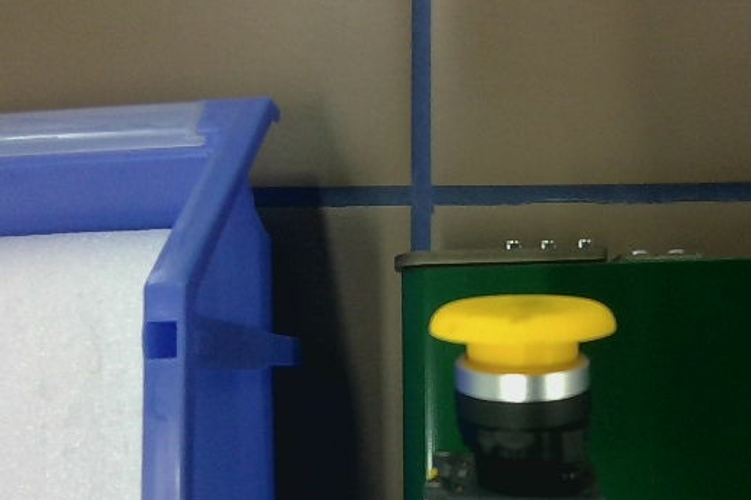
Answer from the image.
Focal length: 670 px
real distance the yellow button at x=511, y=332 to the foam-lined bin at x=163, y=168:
7.4in
